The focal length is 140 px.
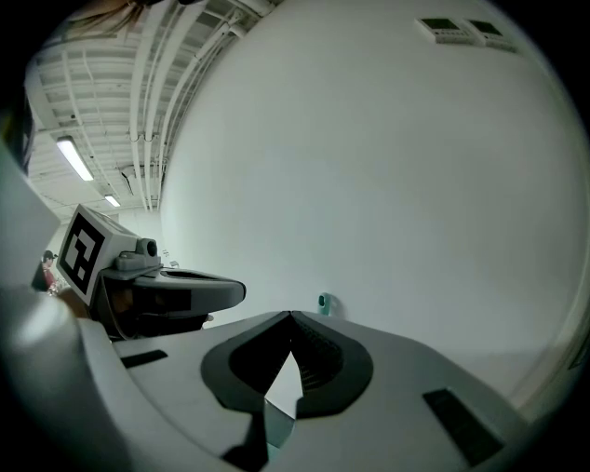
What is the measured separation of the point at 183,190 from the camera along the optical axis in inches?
31.43

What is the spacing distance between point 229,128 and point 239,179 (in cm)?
21.5

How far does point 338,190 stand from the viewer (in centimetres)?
22.0

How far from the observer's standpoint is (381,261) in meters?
0.195

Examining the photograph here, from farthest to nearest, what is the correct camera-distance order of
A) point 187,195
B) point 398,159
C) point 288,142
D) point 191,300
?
point 187,195 > point 288,142 > point 398,159 > point 191,300

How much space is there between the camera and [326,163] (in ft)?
0.734

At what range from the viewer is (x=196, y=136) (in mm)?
585

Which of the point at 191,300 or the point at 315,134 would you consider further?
the point at 315,134

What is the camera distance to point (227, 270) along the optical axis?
0.507 metres

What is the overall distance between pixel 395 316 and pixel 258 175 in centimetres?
40.9

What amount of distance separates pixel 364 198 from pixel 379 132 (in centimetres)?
10.6

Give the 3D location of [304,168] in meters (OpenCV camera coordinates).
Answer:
(0.018, -0.128, 0.249)

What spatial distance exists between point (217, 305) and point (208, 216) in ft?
1.790

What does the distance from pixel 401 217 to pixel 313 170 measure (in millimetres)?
165

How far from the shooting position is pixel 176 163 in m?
0.953

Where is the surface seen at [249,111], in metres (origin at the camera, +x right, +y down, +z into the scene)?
(-0.129, -0.359, 0.316)

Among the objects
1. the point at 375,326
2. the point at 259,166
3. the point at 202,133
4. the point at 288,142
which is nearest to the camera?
the point at 375,326

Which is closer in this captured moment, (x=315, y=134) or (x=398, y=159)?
(x=398, y=159)

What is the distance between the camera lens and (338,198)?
0.730ft

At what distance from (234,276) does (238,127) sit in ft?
1.646

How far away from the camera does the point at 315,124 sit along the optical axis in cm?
22.1

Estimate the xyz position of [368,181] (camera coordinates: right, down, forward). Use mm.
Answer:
(111, -82, 189)

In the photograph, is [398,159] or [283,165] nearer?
[398,159]
